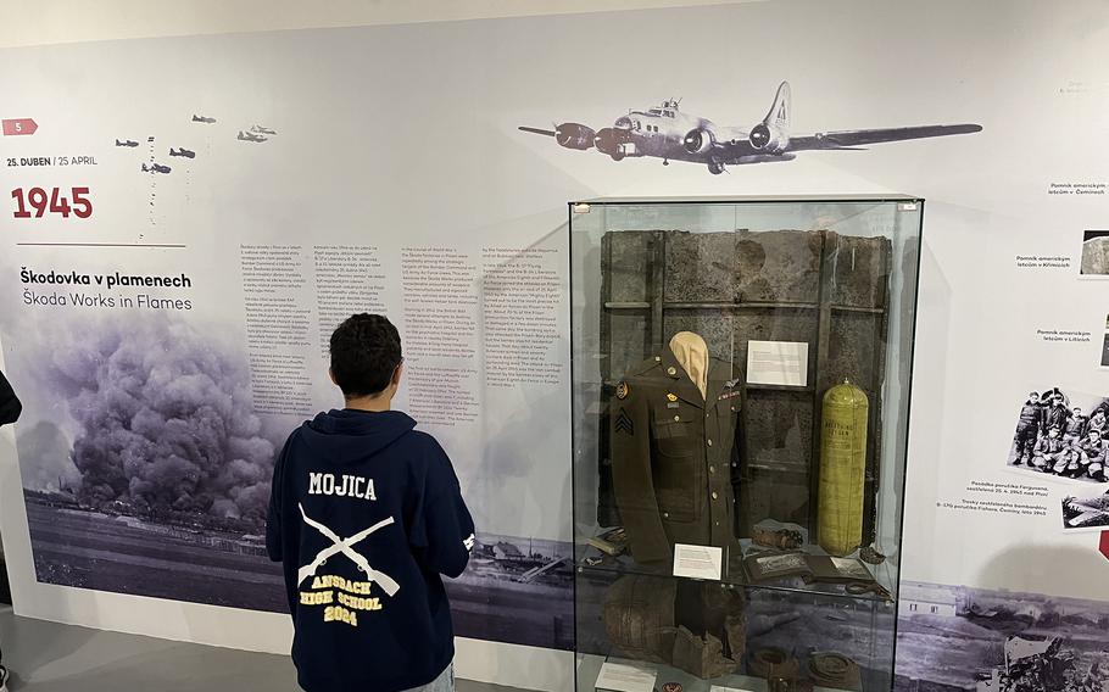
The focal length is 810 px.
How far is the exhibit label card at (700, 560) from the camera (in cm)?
261.7
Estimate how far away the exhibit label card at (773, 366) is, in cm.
250.4
